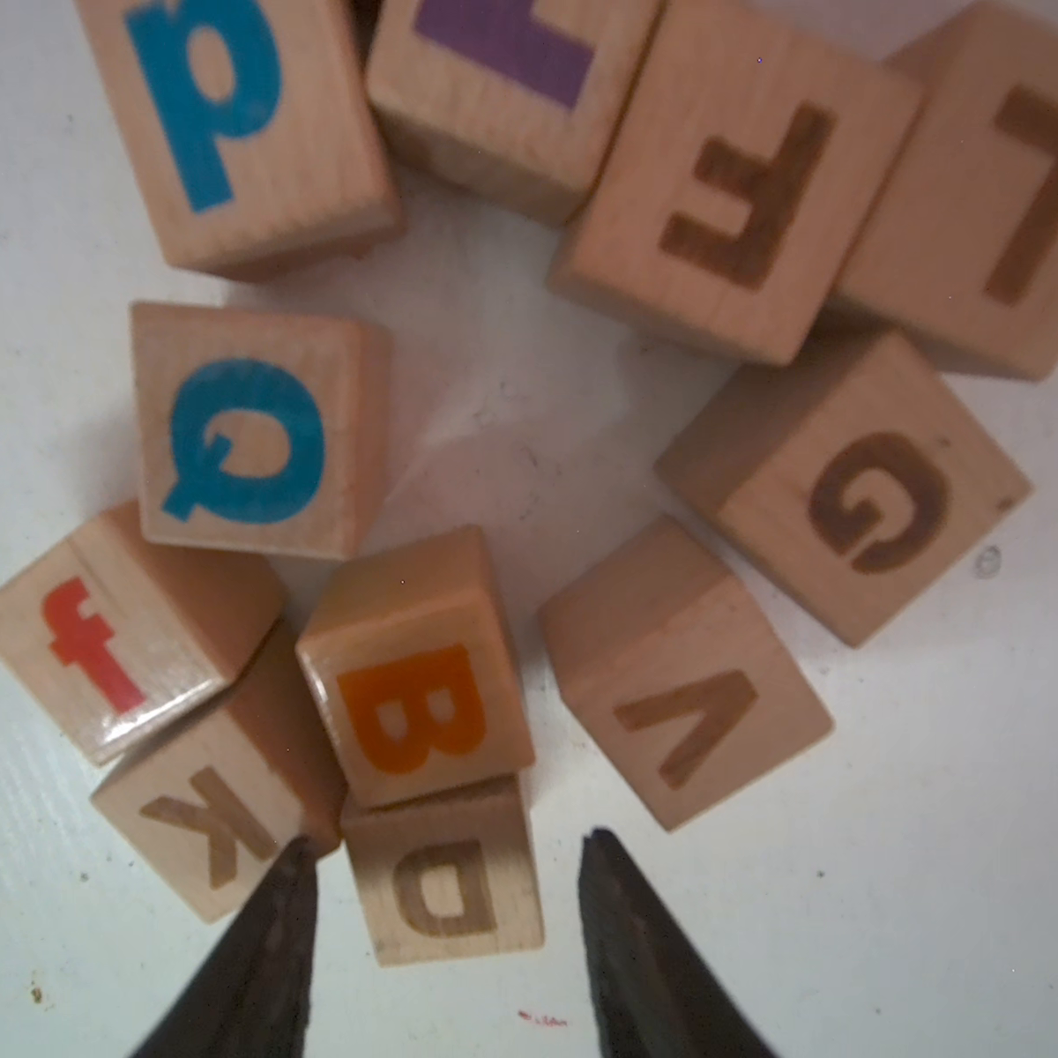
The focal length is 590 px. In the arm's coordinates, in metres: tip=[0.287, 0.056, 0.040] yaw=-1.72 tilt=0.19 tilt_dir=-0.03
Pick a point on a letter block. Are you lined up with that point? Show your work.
Letter block: pixel (834, 460)
Where the gripper would land: (463, 849)
Gap right in the picture: about 0.049 m
Gap up in the picture: about 0.061 m
Picture right, in the arm's axes = (cos(yaw), sin(yaw)) = (cos(-1.72), sin(-1.72)) = (-0.149, -0.989)
Picture up, in the arm's axes = (-sin(yaw), cos(yaw)) = (0.989, -0.149)
Move = gap right * picture right + gap up * picture up = 0.049 * (-0.149, -0.989) + 0.061 * (0.989, -0.149) = (0.053, -0.058) m
Target = tip + move = (0.287, 0.056) + (0.053, -0.058) = (0.340, -0.002) m
Distance to move = sqrt(0.053^2 + (-0.058)^2) = 0.079 m
Lined up (within 0.02 m)? 0.079 >= 0.02, so no
